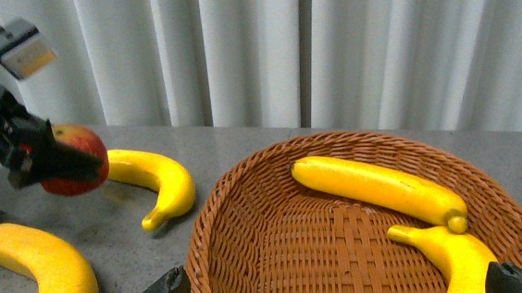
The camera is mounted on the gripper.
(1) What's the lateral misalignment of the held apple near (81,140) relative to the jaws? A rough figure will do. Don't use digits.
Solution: left: two hundred twenty millimetres
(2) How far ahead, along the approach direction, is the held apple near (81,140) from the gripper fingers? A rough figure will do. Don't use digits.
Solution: two hundred sixty-one millimetres
